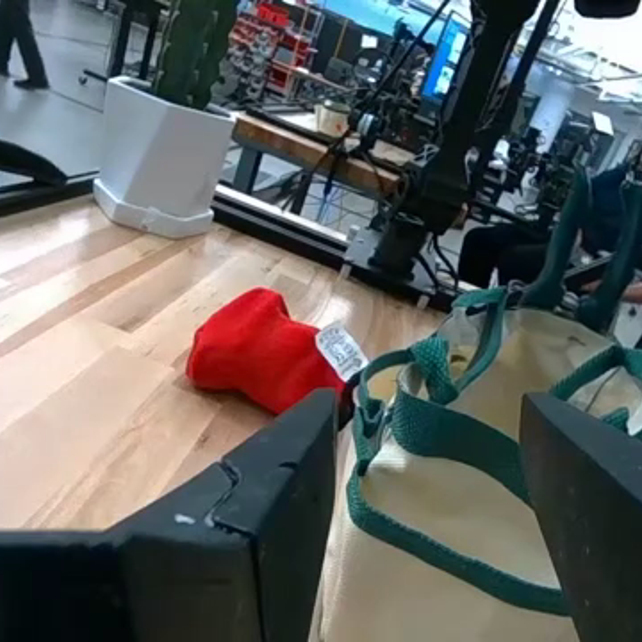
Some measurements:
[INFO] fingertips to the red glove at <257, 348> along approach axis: 0.272 metres
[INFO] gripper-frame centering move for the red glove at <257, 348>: 0.094 metres to the left and 0.095 metres down
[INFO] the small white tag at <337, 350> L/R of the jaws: Left
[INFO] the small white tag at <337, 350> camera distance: 0.389 metres
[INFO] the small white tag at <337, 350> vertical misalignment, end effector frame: 0.093 metres down
